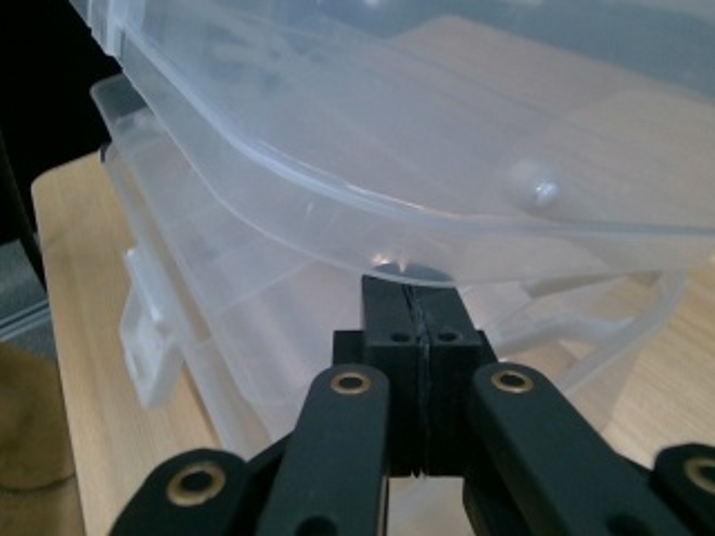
Depth estimate for point (313, 396), please. In cm, please.
Answer: About 6.8 cm.
Where along the depth axis is point (27, 423), counting from the camera, in cm?
Answer: Its depth is about 32.2 cm.
what depth is point (649, 409) at
In cm, please.
Answer: About 25.2 cm from the camera.
